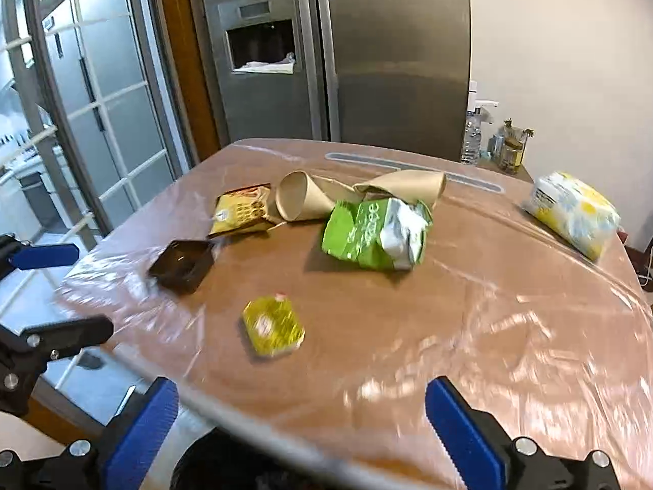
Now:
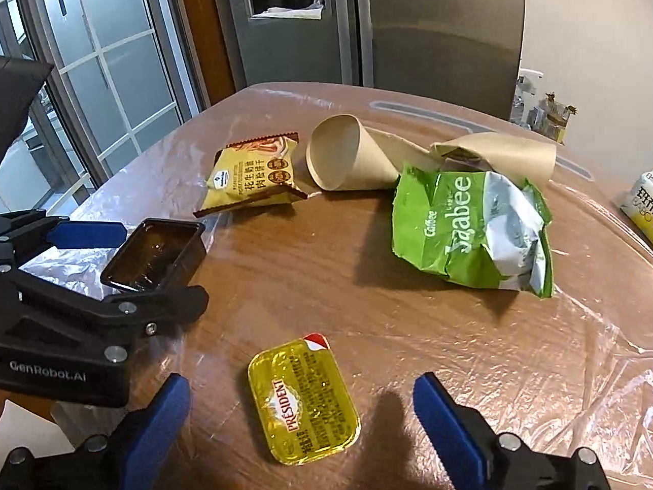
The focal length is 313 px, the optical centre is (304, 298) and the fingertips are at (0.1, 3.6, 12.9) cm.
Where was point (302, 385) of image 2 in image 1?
[273, 317]
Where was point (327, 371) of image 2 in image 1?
[286, 309]
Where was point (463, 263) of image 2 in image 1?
[367, 254]
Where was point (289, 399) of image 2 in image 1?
[266, 323]
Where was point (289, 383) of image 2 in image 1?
[266, 316]
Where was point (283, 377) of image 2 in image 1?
[264, 313]
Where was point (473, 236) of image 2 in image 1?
[373, 237]
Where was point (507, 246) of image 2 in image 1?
[393, 240]
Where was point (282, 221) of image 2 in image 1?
[261, 240]
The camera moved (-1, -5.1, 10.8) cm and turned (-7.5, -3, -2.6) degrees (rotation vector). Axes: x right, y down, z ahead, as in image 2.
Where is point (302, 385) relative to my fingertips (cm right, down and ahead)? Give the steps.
Match in image 1: (273, 317)
Lens distortion: small
Without the rotation = (273, 317) rotated by (7.5, 3, 2.6) degrees = (290, 275)
Parallax in y = 275 − 385 = -110 px
Pixels from centre = 275 − 298 = -23 px
Depth = (focal length × move down − pixels from centre × move ahead) ÷ parallax = (313 × (-5.1) − (-23) × 10.8) ÷ (-110) = (-1596.3 − (-248.4)) ÷ (-110) = -1347.9 ÷ (-110) = 12.3 cm
Right of the camera = (x − centre x) × depth ÷ focal length = (302 − 304) × 12.3 ÷ 313 = -0.1 cm
Down from the camera = (y − centre y) × depth ÷ focal length = (385 − 298) × 12.3 ÷ 313 = 3.4 cm
From the fingertips = (right, down, depth) − fingertips = (-0.1, 3.4, 12.3) − (0.1, 3.6, 12.9) = (-0.2, -0.2, -0.6) cm
Between the fingers? yes
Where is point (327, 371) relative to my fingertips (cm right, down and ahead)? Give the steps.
Match in image 1: (286, 309)
Lens distortion: small
Without the rotation = (286, 309) rotated by (7.5, 3, 2.6) degrees = (303, 267)
Parallax in y = 267 − 371 = -104 px
Pixels from centre = 267 − 298 = -31 px
Depth = (focal length × move down − pixels from centre × move ahead) ÷ parallax = (313 × (-5.1) − (-31) × 10.8) ÷ (-104) = (-1596.3 − (-334.8)) ÷ (-104) = -1261.5 ÷ (-104) = 12.1 cm
Right of the camera = (x − centre x) × depth ÷ focal length = (327 − 304) × 12.1 ÷ 313 = 0.9 cm
Down from the camera = (y − centre y) × depth ÷ focal length = (371 − 298) × 12.1 ÷ 313 = 2.8 cm
From the fingertips = (right, down, depth) − fingertips = (0.9, 2.8, 12.1) − (0.1, 3.6, 12.9) = (0.8, -0.8, -0.8) cm
Between the fingers? yes
